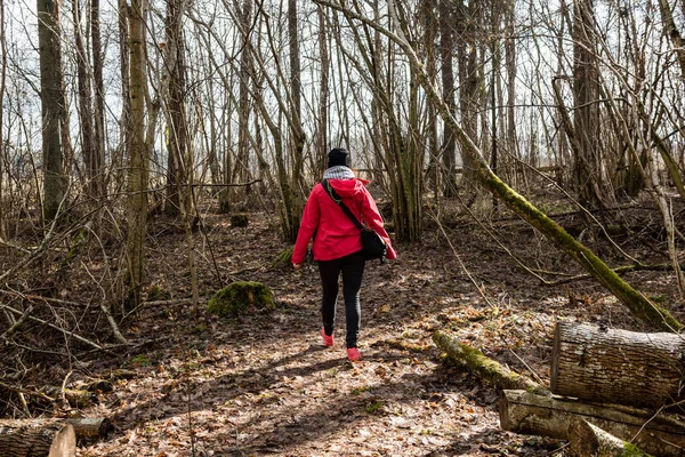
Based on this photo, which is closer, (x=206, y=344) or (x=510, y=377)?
(x=510, y=377)

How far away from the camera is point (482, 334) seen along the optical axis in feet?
18.3

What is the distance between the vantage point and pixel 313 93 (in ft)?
40.3

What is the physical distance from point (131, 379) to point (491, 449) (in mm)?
3154

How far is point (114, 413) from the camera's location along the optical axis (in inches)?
162

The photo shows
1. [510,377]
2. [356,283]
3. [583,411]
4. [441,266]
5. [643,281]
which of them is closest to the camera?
[583,411]

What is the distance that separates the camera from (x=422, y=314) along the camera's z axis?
6.45 meters

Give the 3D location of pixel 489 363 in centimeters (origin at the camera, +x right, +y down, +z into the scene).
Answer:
(122, 112, 439)

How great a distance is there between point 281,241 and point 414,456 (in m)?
7.14

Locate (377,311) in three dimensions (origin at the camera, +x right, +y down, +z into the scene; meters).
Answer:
(0.45, 1.06, 6.77)

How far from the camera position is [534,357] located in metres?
5.03

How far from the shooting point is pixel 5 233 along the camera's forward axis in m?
7.20

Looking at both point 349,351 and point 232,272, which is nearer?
point 349,351

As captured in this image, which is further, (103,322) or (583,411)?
(103,322)

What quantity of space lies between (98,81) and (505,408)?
10.4 m

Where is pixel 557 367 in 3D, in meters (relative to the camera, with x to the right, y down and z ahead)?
(1.28, 0.82, 3.14)

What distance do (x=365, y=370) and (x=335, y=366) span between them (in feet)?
1.04

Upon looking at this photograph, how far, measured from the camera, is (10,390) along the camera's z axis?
4289 mm

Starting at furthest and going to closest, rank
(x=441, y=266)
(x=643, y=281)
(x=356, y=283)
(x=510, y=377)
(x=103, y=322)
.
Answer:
(x=441, y=266), (x=643, y=281), (x=103, y=322), (x=356, y=283), (x=510, y=377)

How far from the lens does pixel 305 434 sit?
3686 mm

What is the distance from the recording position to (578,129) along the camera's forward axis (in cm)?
1009

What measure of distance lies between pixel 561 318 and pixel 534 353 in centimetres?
124

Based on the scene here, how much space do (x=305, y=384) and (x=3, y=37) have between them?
5.89 metres
